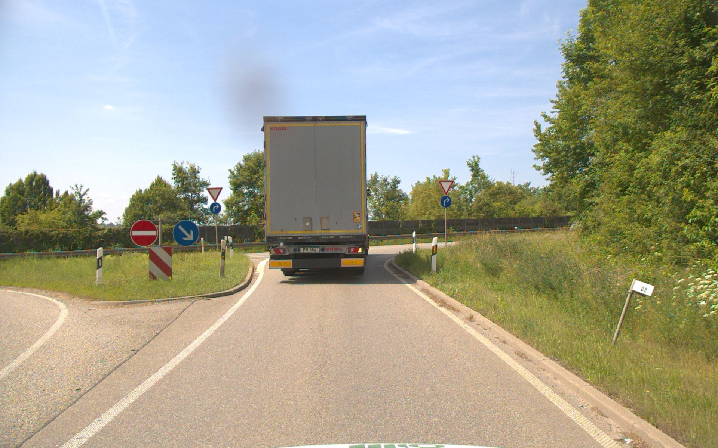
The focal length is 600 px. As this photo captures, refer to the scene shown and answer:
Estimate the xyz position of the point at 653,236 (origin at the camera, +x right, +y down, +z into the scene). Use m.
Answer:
(7.48, 0.40, 15.63)

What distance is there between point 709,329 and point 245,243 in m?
38.9

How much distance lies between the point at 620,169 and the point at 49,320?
1551 centimetres

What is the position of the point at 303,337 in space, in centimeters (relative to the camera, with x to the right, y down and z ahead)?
(-80, 146, 786)

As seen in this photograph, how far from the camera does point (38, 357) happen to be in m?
6.89

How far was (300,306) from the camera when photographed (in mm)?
10805

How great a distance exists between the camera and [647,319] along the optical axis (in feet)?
29.7

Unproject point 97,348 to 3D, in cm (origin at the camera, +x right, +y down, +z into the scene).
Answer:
(-325, 149, 735)

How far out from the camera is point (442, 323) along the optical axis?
8.87 metres

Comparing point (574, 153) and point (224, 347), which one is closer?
point (224, 347)

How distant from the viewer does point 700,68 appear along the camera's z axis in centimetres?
1321

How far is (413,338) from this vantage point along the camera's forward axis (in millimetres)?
7778

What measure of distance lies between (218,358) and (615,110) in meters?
16.0

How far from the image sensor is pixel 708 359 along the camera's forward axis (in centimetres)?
704

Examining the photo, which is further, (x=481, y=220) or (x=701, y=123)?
(x=481, y=220)

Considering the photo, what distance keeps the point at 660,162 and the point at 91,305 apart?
12.6 metres

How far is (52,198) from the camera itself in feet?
207

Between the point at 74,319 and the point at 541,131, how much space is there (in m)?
27.0

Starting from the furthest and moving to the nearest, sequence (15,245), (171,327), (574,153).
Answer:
1. (15,245)
2. (574,153)
3. (171,327)

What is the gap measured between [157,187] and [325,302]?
1860 inches

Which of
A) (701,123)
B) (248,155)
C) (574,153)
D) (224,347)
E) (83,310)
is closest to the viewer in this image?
(224,347)

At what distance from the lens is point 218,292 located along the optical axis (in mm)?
12559

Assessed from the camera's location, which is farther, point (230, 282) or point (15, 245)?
point (15, 245)
